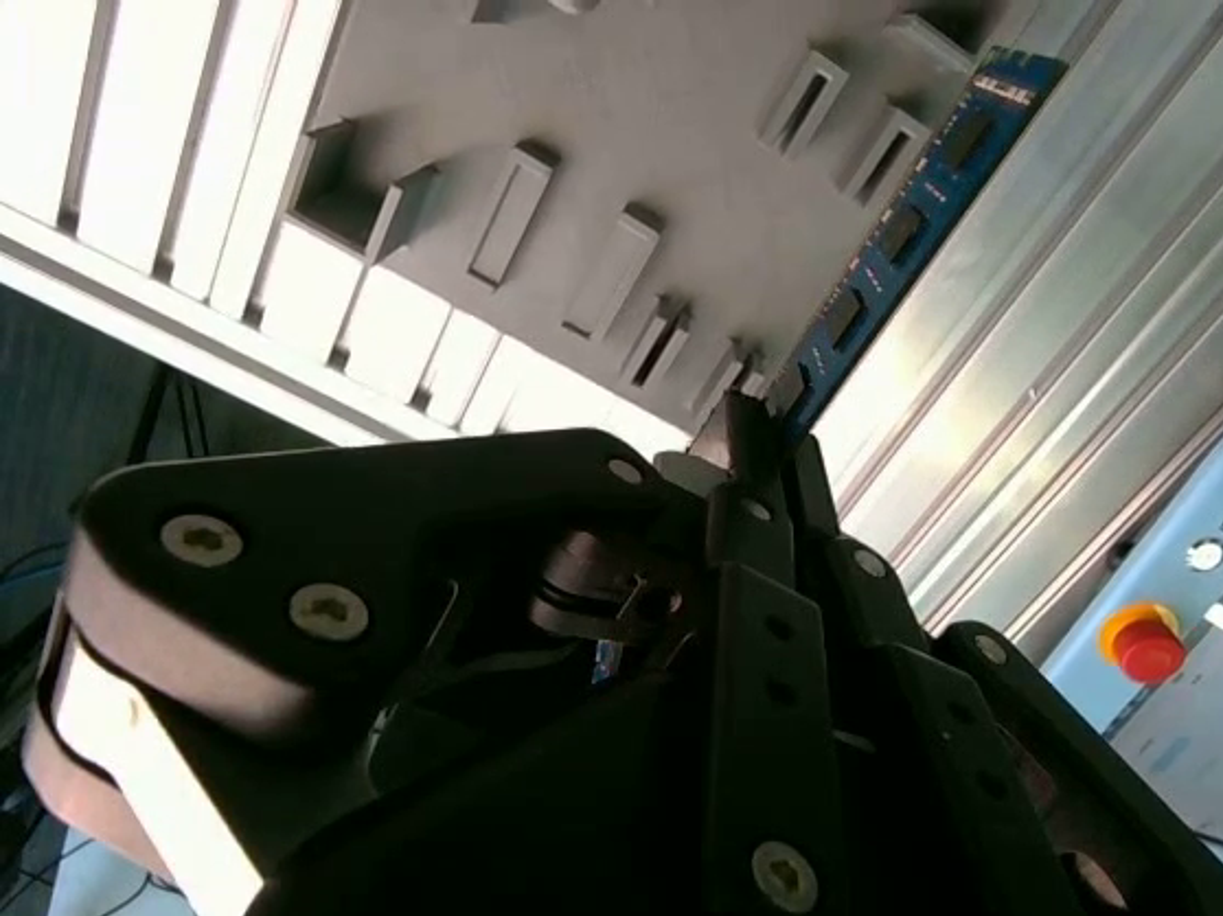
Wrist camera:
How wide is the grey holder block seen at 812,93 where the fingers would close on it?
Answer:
1.9 centimeters
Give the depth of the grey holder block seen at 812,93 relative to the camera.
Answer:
30.9 centimeters
